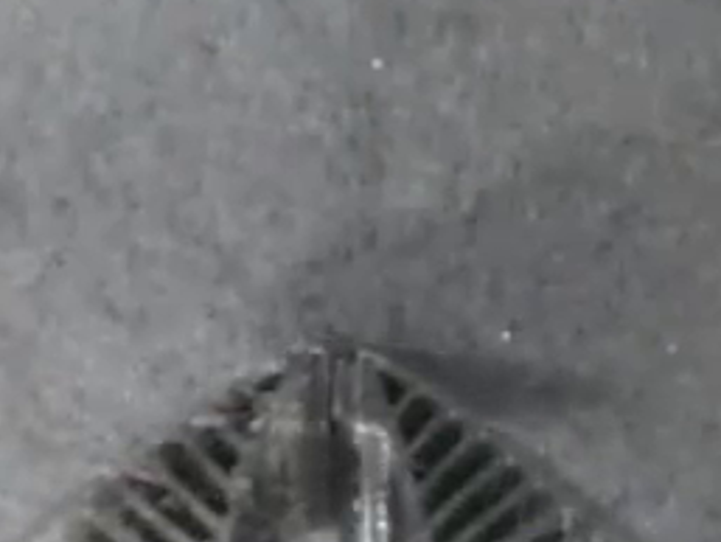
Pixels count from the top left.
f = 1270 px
(1) Measure the spot at pixel column 220, row 445 to the spot at pixel column 396, row 478, straight line. I need it in inches. Format: JSON
Solution: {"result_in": 0.6}
(2) distance camera the spot at pixel column 694, row 271
I need it in inches. Format: JSON
Solution: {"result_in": 4.6}
(3) In this picture, how far from the camera is the spot at pixel column 265, row 478? I need it in inches. Format: JSON
Solution: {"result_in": 4.2}
(4) What's the distance from my viewpoint to the spot at pixel column 598, row 400? I need it in inches. Format: JSON
Solution: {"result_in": 4.7}
(5) What's the range from the camera to the spot at pixel column 396, row 478? I need it in inches. Format: JSON
Solution: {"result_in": 4.2}
(6) The spot at pixel column 321, row 46 is how far from the spot at pixel column 694, row 271? I need it in inches. Format: JSON
Solution: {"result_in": 1.6}
(7) Camera-to-spot at pixel column 321, row 46 range? I need it in inches. Format: JSON
Solution: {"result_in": 4.5}
(8) How far into the scene is the spot at pixel column 220, row 445, counting from the camera? I need it in inches. Format: JSON
Solution: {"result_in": 4.3}
